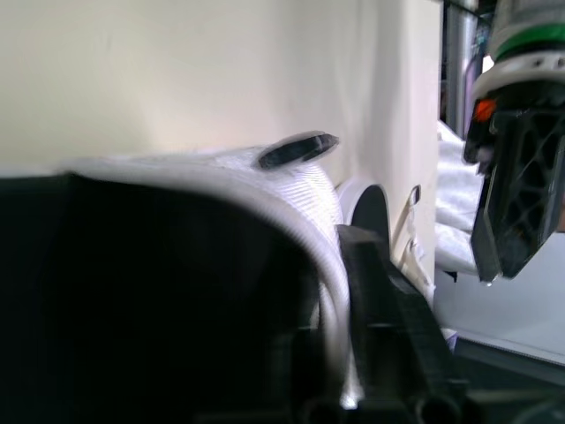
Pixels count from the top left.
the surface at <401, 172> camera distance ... 371 mm
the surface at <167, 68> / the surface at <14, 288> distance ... 88 mm
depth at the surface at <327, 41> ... 233 mm
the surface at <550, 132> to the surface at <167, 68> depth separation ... 27 mm
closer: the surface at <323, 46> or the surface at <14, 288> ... The surface at <14, 288>
